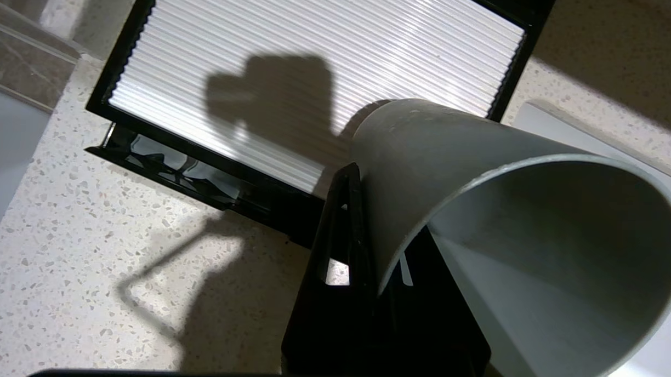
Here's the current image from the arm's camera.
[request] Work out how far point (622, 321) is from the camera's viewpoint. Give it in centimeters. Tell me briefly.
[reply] Point (622, 321) appears at a camera distance of 10.9 centimeters.
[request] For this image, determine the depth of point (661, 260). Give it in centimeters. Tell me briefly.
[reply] Looking through the camera, point (661, 260) is about 10.1 centimeters away.
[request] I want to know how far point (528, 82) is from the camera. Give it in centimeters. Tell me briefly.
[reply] Point (528, 82) sits 28.2 centimeters from the camera.
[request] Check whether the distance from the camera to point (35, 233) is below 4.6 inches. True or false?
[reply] false
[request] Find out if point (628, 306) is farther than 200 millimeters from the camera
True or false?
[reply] false
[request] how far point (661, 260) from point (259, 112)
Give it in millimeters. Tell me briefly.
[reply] The distance of point (661, 260) from point (259, 112) is about 180 millimeters.
